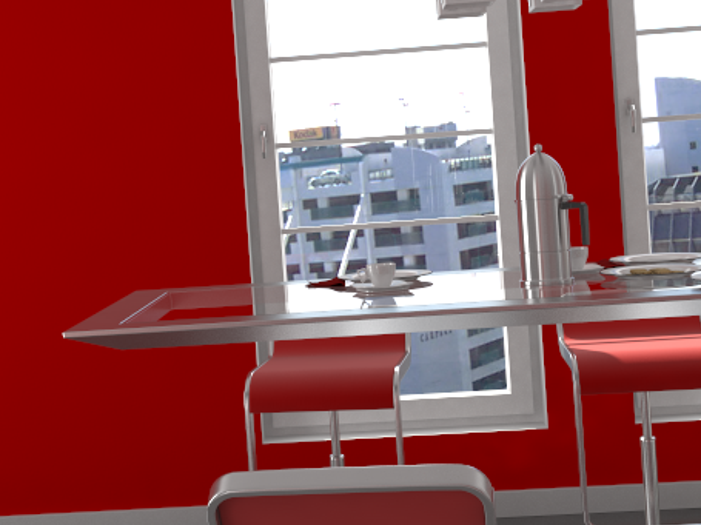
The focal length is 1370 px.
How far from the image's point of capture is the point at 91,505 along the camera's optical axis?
16.1ft

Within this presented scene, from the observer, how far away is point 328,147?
4.91 metres

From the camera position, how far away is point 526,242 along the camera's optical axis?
283cm

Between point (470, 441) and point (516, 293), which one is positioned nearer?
point (516, 293)

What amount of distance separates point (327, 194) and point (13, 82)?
119 cm

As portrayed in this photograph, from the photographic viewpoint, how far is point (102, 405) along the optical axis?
4867 millimetres

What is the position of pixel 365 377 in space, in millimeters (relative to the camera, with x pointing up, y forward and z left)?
(-294, 3525, -38)

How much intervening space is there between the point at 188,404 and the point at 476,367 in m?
1.04

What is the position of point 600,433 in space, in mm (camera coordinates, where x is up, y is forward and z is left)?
(-591, 4853, -864)

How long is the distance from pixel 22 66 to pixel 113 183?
529 mm

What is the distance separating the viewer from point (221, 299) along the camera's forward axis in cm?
295

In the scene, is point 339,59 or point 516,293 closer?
point 516,293

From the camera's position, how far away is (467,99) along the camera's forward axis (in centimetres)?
489

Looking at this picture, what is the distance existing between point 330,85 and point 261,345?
3.20 ft

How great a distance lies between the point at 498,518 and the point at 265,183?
143 cm

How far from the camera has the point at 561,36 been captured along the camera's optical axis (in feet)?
15.6

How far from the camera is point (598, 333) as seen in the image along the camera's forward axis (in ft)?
12.7

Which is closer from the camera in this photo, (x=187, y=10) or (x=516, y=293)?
(x=516, y=293)

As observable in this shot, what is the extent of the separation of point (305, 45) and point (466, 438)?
4.93 ft

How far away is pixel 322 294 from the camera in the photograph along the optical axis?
9.53 feet

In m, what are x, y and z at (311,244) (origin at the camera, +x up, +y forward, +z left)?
(0.07, 4.94, 0.14)
